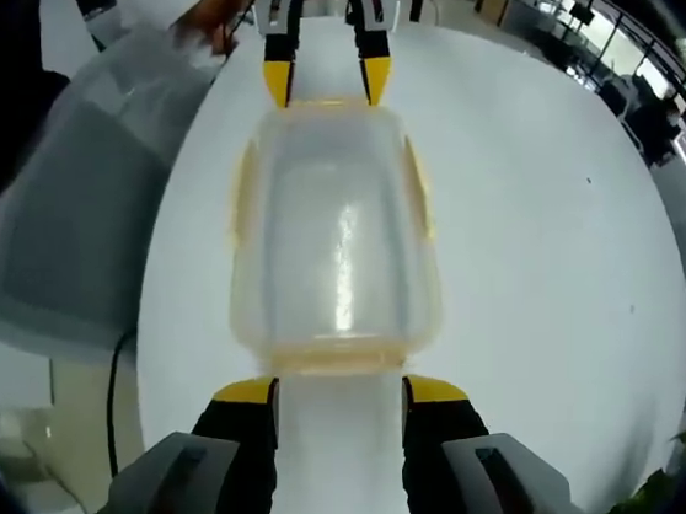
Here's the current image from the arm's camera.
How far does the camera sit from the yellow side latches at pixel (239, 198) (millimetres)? About 232 millimetres.
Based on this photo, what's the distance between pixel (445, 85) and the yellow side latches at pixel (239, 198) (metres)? About 0.337 metres.
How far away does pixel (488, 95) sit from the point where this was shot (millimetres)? About 313 millimetres.
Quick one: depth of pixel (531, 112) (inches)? About 12.2 inches.
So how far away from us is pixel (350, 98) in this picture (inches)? About 11.2 inches.
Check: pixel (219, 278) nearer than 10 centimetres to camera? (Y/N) N.
